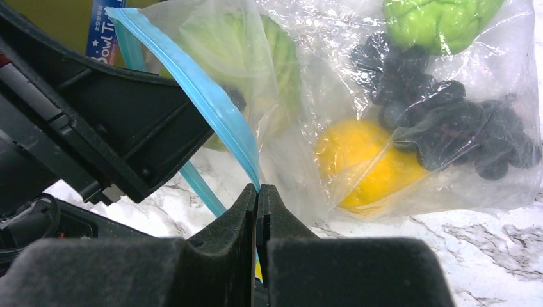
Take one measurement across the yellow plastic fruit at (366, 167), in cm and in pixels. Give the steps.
Real size ≈ 7.0 cm
Edges: (331, 126), (390, 194)
Apparent size = √((390 − 331)² + (194 − 126)²) = 90 px
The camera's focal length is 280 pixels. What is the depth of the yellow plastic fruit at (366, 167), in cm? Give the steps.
Depth = focal length × real size ÷ apparent size = 280 × 7.0 ÷ 90 = 21.8 cm
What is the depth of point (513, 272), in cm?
21.8
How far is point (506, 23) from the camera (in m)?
0.19
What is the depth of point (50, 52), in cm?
11.4
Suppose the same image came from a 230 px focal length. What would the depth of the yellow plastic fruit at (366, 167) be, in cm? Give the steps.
Depth = focal length × real size ÷ apparent size = 230 × 7.0 ÷ 90 = 17.9 cm
